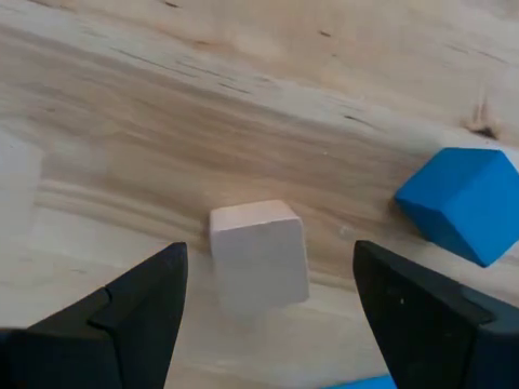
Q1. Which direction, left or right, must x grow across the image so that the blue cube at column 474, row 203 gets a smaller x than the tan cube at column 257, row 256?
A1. left

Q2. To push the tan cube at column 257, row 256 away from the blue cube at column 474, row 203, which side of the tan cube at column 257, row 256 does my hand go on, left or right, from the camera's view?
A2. right

